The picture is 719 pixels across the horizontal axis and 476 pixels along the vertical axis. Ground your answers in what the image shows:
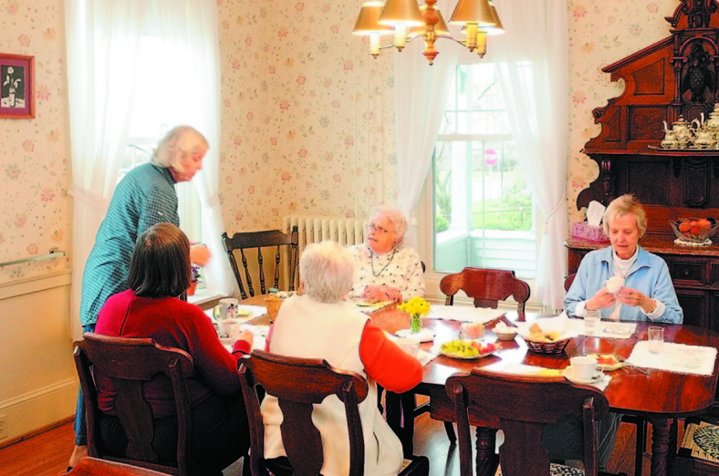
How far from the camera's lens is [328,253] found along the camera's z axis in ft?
8.46

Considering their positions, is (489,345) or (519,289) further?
(519,289)

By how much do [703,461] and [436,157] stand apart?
3.12 meters

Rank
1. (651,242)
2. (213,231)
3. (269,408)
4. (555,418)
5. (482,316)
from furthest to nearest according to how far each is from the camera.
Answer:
(213,231), (651,242), (482,316), (269,408), (555,418)

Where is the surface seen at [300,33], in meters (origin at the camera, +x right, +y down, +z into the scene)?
(-0.40, -1.40, 5.64)

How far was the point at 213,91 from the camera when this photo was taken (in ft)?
16.8

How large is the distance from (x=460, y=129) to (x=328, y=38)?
1.11 metres

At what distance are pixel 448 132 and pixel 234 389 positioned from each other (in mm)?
2945

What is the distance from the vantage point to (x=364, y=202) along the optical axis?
5573mm

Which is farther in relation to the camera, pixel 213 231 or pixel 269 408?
pixel 213 231

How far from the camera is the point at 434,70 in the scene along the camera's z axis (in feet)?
17.0

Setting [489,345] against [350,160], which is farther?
[350,160]

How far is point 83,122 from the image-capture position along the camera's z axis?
168 inches

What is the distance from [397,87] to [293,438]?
3.28m

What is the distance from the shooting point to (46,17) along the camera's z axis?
412 cm

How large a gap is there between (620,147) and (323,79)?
209cm

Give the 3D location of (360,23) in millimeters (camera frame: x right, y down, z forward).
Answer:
(5, -793, 3027)

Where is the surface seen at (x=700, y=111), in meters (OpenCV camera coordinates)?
(1.86, -0.69, 4.40)

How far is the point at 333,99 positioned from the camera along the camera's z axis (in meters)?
5.59

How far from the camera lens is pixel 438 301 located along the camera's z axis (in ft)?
17.8

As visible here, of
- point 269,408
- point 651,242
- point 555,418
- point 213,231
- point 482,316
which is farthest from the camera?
point 213,231

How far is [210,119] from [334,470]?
3.12 m

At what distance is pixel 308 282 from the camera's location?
2580 mm
